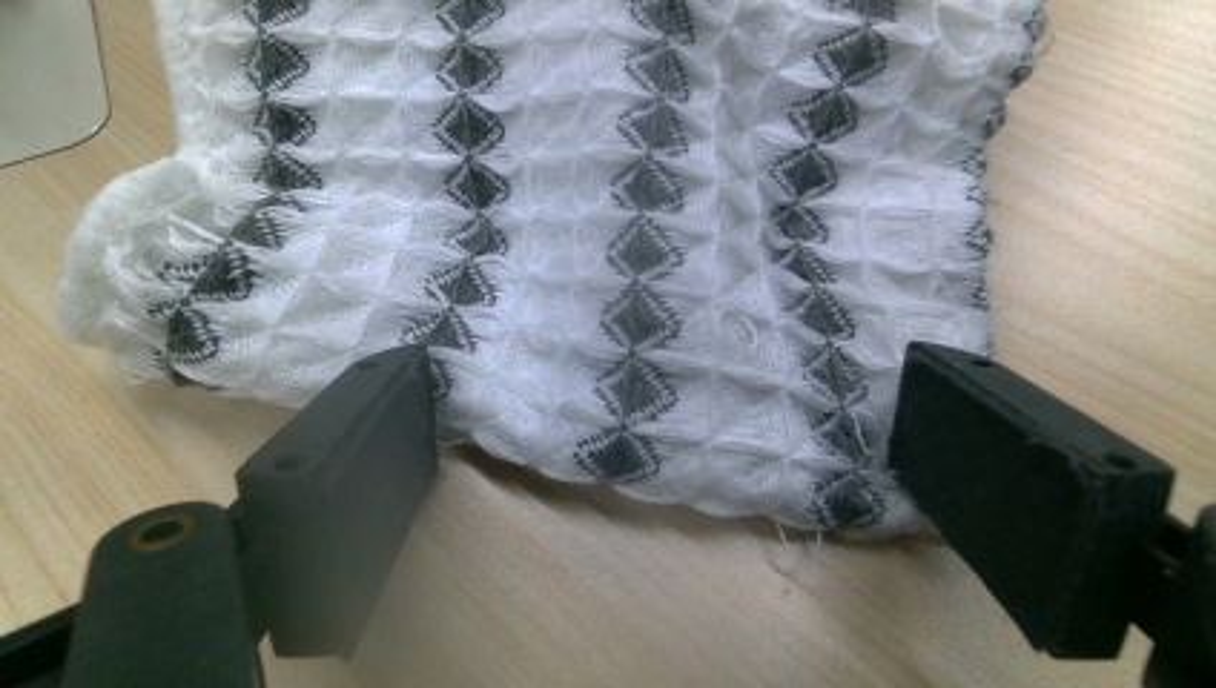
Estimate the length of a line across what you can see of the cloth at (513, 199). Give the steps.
Physical size ≈ 12.6 cm
Edges: (177, 146), (982, 275)
Size in the image = √((982 − 177)² + (275 − 146)²) = 815 px
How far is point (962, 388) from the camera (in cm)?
7.2
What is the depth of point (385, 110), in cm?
9.6
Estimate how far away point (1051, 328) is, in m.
0.119
